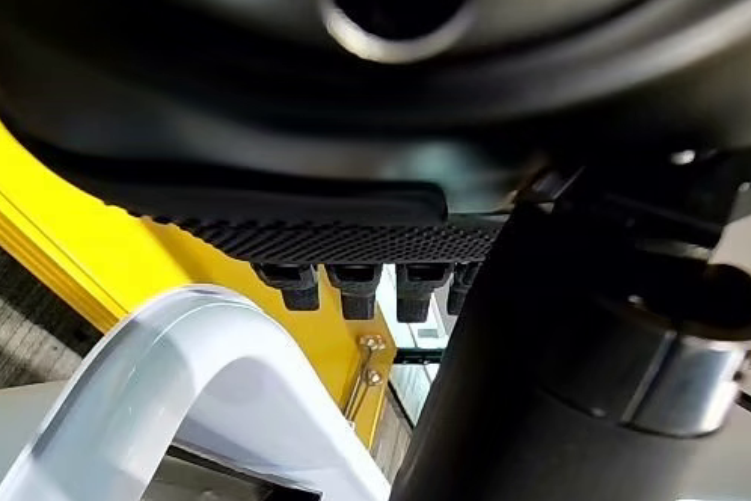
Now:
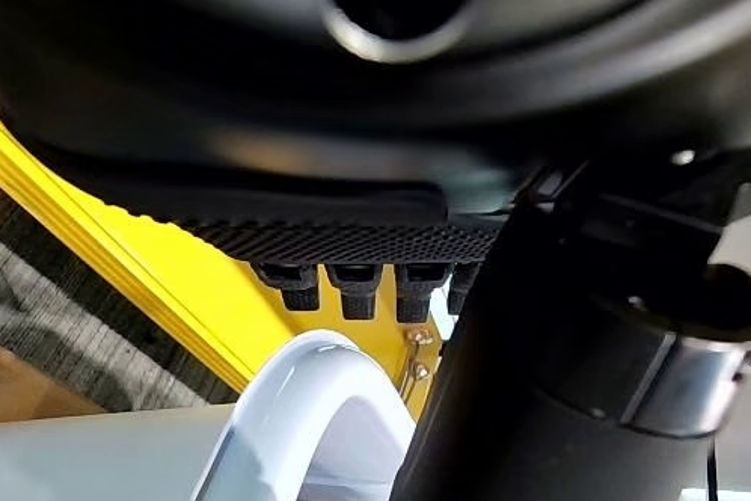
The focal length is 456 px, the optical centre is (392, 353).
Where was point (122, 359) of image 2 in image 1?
[49, 357]
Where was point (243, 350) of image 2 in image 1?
hidden
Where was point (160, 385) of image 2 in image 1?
hidden
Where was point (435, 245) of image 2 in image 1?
on the gripper
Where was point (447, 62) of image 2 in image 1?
on the gripper
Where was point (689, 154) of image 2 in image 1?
on the gripper
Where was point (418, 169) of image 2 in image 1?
on the gripper
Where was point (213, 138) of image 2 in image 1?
on the gripper
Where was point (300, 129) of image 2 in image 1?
on the gripper
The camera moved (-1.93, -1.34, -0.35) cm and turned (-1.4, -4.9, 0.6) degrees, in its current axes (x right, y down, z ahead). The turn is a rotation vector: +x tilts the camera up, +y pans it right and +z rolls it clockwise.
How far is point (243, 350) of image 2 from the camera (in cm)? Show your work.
Same point in image 1: hidden, so can't triangulate
Estimated depth ~ 56.0 cm
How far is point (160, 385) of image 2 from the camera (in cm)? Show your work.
Same point in image 1: hidden, so can't triangulate
Estimated depth ~ 65.3 cm
